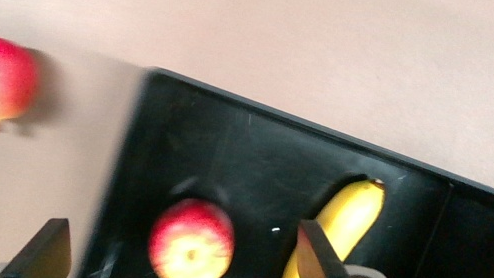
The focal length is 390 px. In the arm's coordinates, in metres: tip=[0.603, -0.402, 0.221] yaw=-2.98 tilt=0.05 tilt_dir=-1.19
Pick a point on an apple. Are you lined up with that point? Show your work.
Apple: pixel (190, 243)
Spot straight below the gripper: (201, 149)
Gap right in the picture ≈ -0.008 m
Gap up in the picture ≈ -0.069 m
Picture right, in the arm's axes = (cos(yaw), sin(yaw)) = (cos(-2.98), sin(-2.98)) = (-0.987, -0.161)
Picture up, in the arm's axes = (-sin(yaw), cos(yaw)) = (0.161, -0.987)
Move = gap right · picture right + gap up · picture up = -0.008 · (-0.987, -0.161) + (-0.069) · (0.161, -0.987) = (-0.003, 0.069) m
Target = tip + move = (0.603, -0.402) + (-0.003, 0.069) = (0.600, -0.333) m
Distance to move = √((-0.003)² + 0.069²) = 0.069 m
Lined up (within 0.02 m)? 0.069 ≥ 0.02, so no
